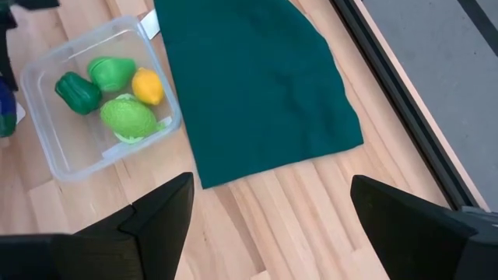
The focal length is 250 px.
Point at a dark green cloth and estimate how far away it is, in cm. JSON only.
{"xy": [270, 117], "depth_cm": 35.3}
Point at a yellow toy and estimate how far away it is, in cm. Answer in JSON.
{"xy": [145, 82], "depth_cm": 33.3}
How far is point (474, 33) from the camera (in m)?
1.20
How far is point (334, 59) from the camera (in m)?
0.36
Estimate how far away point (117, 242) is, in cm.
5.2
